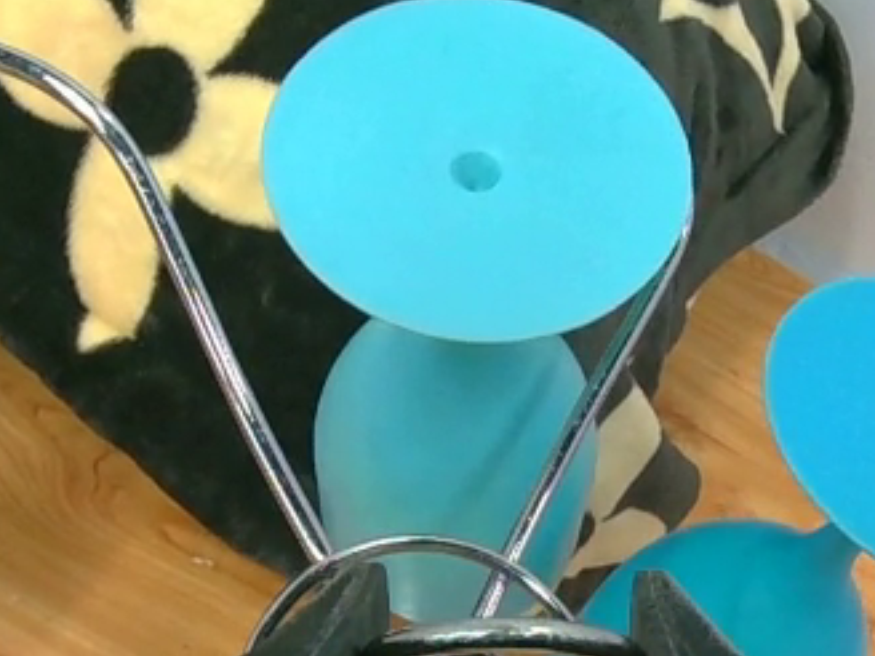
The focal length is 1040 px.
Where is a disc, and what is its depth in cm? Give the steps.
Location: (476, 169)
Opposite edges: (265, 168), (689, 168)
Size in the image = 689 − 265 = 424 px
True size ≈ 7.6 cm
Depth = focal length × true size / size in the image = 1040 × 7.6 / 424 = 18.6 cm
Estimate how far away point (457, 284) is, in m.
0.177
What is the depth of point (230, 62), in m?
0.337
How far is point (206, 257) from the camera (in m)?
0.348
